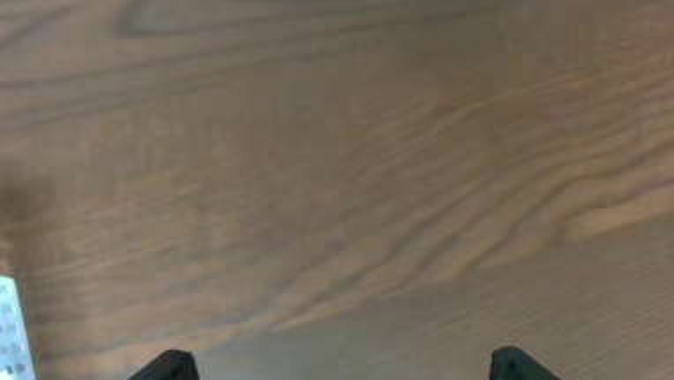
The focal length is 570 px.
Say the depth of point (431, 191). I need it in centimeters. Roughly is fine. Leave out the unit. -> 43
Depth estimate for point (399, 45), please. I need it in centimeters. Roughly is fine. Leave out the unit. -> 45
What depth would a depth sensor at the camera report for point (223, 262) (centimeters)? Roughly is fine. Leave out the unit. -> 42
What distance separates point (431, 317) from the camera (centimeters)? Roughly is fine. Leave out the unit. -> 41
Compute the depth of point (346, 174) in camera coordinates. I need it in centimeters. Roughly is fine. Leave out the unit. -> 43
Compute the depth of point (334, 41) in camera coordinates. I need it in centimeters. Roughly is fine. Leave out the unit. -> 45
